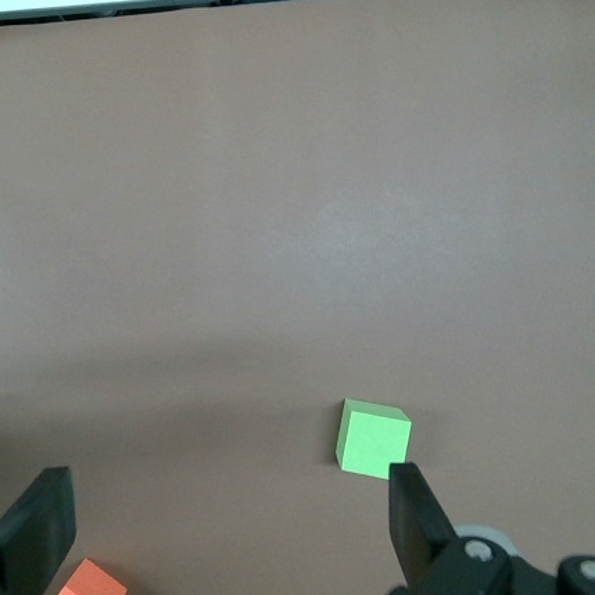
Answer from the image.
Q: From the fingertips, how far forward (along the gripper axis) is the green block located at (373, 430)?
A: Looks like 13.8in.
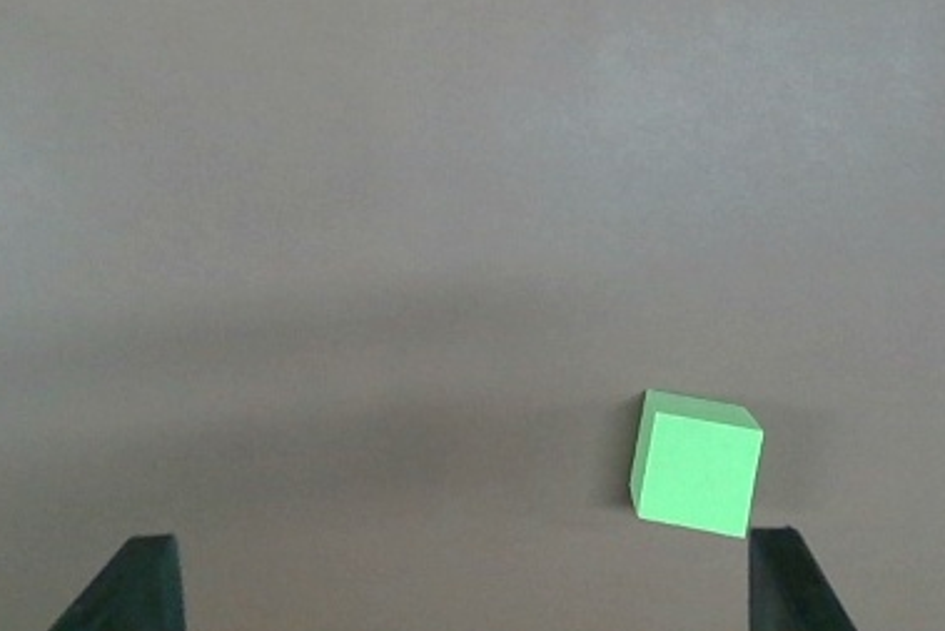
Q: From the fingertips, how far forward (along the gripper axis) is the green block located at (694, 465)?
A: Looks like 13.8in.
